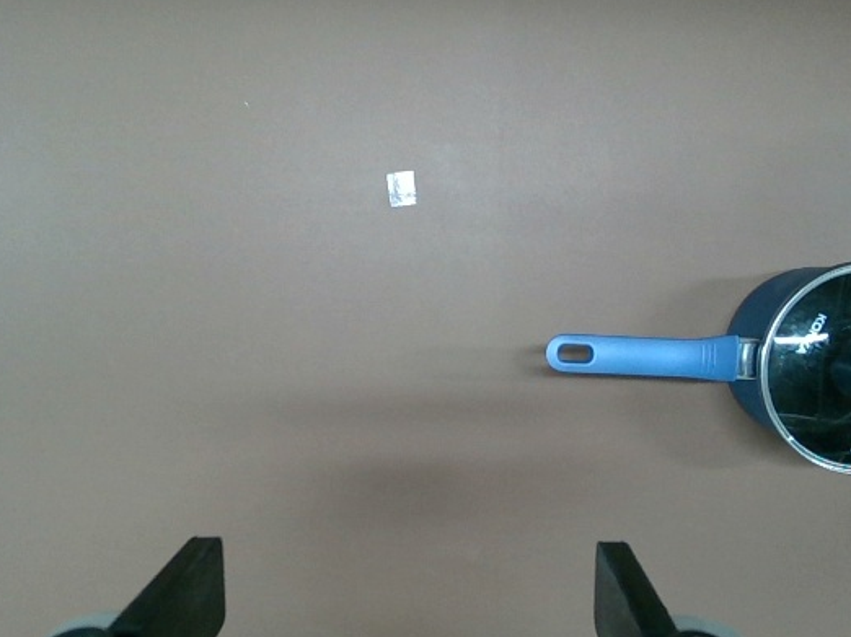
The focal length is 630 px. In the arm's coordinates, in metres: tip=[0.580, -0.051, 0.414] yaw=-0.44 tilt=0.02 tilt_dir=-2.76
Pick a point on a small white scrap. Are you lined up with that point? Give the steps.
Small white scrap: pixel (403, 191)
Going straight down, the gripper lands at: (448, 334)
Error right in the image ≈ -0.038 m
Error up in the image ≈ 0.132 m
Image right, in the arm's axes = (cos(yaw), sin(yaw)) = (cos(-0.44), sin(-0.44)) = (0.905, -0.426)
Image up, in the arm's axes = (-sin(yaw), cos(yaw)) = (0.426, 0.905)
Move = error right · image right + error up · image up = -0.038 · (0.905, -0.426) + 0.132 · (0.426, 0.905) = (0.022, 0.136) m
New position = tip + move = (0.580, -0.051) + (0.022, 0.136) = (0.602, 0.085) m
Length of the move = √(0.022² + 0.136²) = 0.138 m
Lined up (within 0.02 m)? 0.138 ≥ 0.02, so no
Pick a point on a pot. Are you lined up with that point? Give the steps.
Pot: pixel (760, 325)
Going straight down, the gripper lands at: (448, 334)
Error right in the image ≈ 0.260 m
Error up in the image ≈ 0.012 m
Image right, in the arm's axes = (cos(yaw), sin(yaw)) = (cos(-0.44), sin(-0.44)) = (0.905, -0.426)
Image up, in the arm's axes = (-sin(yaw), cos(yaw)) = (0.426, 0.905)
Move = error right · image right + error up · image up = 0.260 · (0.905, -0.426) + 0.012 · (0.426, 0.905) = (0.240, -0.100) m
New position = tip + move = (0.580, -0.051) + (0.240, -0.100) = (0.820, -0.151) m
Length of the move = √(0.240² + (-0.100)²) = 0.260 m
Lined up (within 0.02 m)? 0.260 ≥ 0.02, so no
